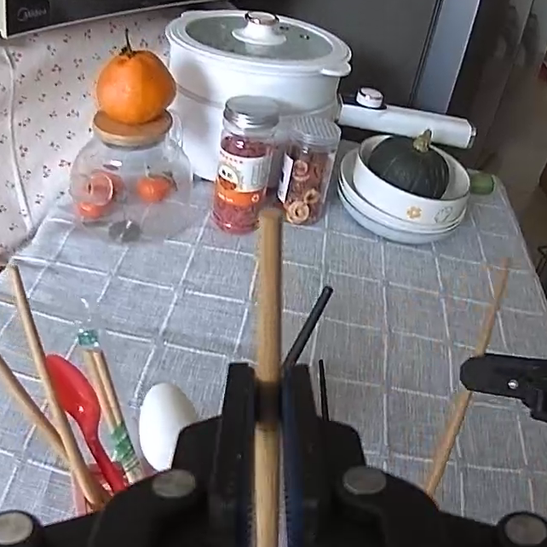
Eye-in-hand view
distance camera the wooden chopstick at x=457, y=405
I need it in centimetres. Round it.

45cm.

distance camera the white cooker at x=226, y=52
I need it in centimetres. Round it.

56cm.

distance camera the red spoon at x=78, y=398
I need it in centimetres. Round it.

25cm.

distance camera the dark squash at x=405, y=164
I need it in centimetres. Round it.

59cm.

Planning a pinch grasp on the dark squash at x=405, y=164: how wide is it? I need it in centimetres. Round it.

9cm.

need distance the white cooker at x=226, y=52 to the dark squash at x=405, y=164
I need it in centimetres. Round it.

24cm.

